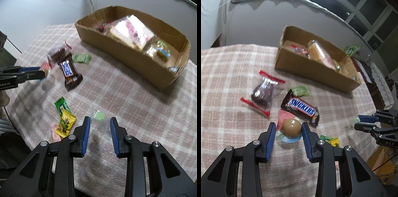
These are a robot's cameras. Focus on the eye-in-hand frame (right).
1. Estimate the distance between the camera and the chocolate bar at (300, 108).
0.167 metres.
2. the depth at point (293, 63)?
0.189 metres.
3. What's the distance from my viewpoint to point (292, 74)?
0.222 metres.
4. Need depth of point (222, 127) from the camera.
0.108 metres.
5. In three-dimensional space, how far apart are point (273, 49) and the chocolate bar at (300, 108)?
0.193 metres.
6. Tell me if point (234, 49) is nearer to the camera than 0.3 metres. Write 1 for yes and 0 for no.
1
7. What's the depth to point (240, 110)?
0.135 metres.
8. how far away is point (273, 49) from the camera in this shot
0.240 metres.
